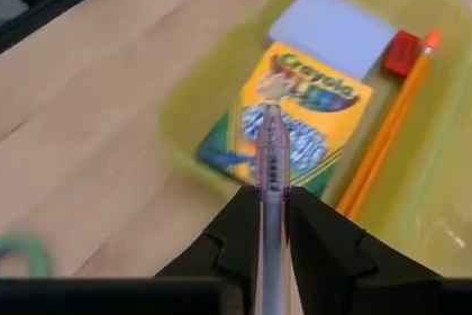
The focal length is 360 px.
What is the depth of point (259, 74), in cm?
22.9
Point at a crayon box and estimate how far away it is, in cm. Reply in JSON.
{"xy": [292, 118], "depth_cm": 21.9}
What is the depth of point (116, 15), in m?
0.277
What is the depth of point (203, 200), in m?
0.222
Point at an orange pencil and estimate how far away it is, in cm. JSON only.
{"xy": [391, 126], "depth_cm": 25.2}
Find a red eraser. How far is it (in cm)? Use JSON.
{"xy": [402, 52], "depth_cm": 27.4}
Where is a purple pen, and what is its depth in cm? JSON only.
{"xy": [269, 147], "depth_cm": 11.3}
